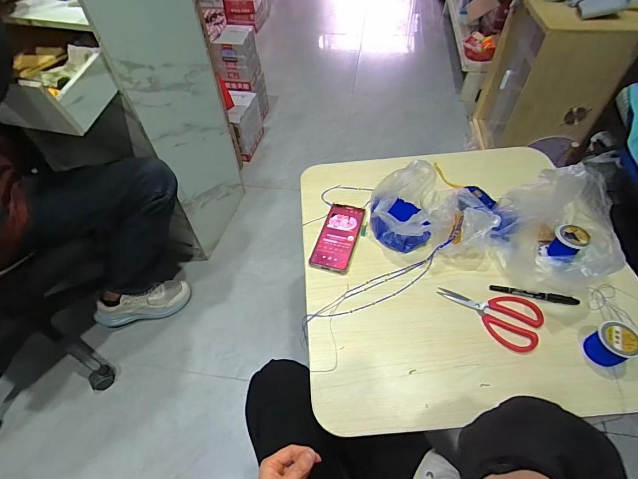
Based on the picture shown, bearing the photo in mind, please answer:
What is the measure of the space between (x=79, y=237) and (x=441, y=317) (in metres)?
0.870

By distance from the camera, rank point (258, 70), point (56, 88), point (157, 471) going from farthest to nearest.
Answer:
point (258, 70)
point (157, 471)
point (56, 88)

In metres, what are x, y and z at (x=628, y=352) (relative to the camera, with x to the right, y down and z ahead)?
(0.432, 0.158, 0.483)

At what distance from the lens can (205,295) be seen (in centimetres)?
121.1

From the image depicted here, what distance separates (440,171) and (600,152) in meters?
0.786

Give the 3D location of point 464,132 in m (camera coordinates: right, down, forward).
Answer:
(0.707, -0.518, 1.678)

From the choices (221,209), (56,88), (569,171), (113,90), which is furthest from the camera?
(221,209)

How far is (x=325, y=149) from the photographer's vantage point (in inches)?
68.10

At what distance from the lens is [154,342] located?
1106 millimetres

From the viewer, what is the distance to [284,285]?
121.8cm

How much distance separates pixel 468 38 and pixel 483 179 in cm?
147.4

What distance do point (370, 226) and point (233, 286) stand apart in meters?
0.699

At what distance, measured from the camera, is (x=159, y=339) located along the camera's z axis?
1113mm

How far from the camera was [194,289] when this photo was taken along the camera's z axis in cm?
122.3

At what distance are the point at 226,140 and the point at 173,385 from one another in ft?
2.704

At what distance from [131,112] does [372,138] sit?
1.256 meters

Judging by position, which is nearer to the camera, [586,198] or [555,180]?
[555,180]

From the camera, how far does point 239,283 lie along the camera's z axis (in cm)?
124.5

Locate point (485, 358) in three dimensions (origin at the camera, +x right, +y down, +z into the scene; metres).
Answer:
(0.259, 0.186, 0.539)

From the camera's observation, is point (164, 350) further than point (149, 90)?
Yes

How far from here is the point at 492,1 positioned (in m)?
1.871

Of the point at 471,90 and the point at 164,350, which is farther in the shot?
the point at 471,90

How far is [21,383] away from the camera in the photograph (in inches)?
39.27
